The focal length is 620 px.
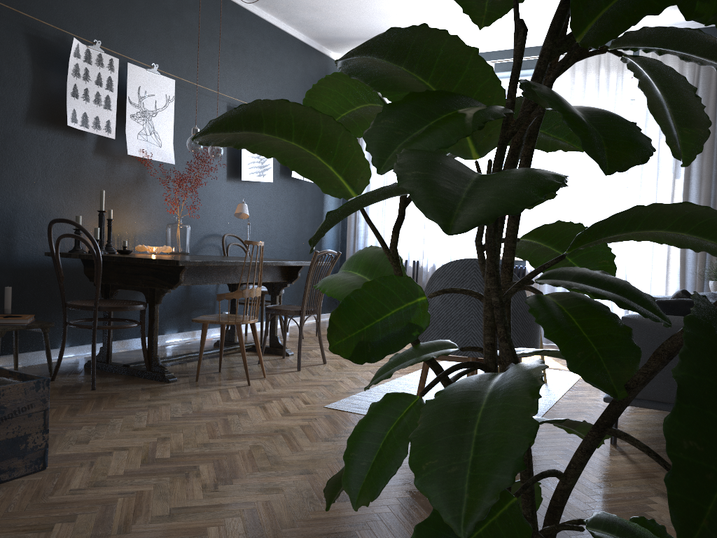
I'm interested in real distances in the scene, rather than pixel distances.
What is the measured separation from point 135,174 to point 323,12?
2.42m

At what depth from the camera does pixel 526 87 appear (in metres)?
0.59

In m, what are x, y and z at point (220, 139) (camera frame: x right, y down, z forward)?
(-0.17, -0.17, 0.75)

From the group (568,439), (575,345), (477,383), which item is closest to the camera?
(477,383)

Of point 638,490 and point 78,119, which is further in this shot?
point 78,119

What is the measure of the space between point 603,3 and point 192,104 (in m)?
4.89

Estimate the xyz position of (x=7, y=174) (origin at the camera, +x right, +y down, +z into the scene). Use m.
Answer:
(-2.12, -0.63, 3.75)

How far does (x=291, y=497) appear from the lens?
205 centimetres

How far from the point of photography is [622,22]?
0.65 m

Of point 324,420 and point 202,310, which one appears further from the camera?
point 202,310

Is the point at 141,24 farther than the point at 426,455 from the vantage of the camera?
Yes

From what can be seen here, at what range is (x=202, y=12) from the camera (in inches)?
201

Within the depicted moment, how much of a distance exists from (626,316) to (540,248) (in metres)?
2.05

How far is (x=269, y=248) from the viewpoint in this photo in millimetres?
6130

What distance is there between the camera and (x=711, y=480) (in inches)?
13.2

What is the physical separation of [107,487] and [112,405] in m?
1.08

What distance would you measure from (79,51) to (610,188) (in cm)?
450

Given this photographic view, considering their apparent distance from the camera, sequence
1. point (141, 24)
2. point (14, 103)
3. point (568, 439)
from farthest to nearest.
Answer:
point (141, 24) > point (14, 103) > point (568, 439)

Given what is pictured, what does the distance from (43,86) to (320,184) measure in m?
3.81

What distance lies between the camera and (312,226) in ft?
22.3

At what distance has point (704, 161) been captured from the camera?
17.6 feet

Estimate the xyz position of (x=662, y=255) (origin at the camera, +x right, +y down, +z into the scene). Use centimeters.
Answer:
(272, -21, 556)

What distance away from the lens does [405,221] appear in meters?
6.74
